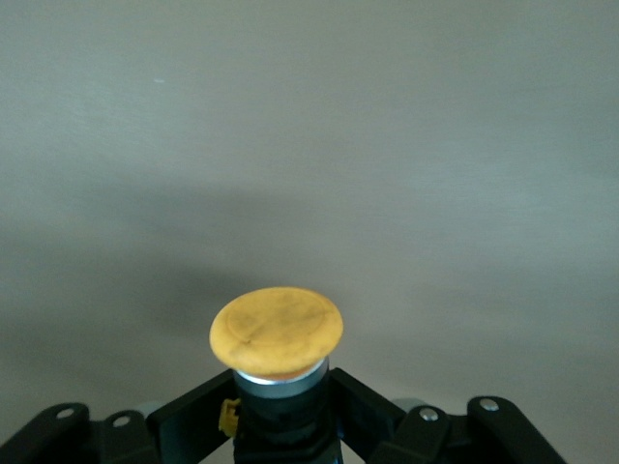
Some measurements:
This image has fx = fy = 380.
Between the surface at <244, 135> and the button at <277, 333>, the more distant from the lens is the surface at <244, 135>.
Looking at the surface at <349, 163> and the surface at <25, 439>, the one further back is the surface at <349, 163>.
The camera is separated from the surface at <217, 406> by 12.3 centimetres.
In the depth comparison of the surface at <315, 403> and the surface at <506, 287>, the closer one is the surface at <315, 403>.
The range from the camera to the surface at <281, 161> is 29.3 centimetres.
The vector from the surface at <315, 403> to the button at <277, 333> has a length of 2.5 centimetres.
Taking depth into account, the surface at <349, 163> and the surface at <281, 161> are 5.3 centimetres apart.
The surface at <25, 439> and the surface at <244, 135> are 23.6 centimetres apart.
